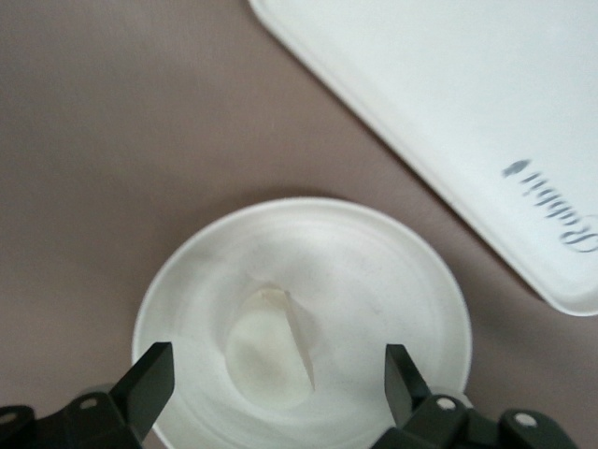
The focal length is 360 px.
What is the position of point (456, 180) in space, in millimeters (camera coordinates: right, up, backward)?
(92, 29, -215)

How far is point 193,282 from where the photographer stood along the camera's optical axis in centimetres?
22.0

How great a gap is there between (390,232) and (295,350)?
0.285 feet

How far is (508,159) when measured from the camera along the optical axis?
0.214 meters

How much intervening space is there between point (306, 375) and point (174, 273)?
96 millimetres

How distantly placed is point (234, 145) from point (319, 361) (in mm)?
149

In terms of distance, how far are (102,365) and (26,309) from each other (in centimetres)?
5.8

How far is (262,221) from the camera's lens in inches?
8.31

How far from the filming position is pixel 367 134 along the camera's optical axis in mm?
211

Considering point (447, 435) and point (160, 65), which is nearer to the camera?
point (447, 435)

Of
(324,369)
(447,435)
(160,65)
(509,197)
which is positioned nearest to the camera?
(447,435)

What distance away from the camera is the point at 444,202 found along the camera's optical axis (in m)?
0.222

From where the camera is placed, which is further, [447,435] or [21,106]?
[21,106]

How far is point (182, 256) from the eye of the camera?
0.693 ft

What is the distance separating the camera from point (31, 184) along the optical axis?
207mm

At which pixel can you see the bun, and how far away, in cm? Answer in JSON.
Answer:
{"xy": [271, 351], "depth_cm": 20.4}

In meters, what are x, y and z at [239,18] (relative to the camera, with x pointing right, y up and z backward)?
(-0.034, 0.114, -0.194)

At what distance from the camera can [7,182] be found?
20.6 cm
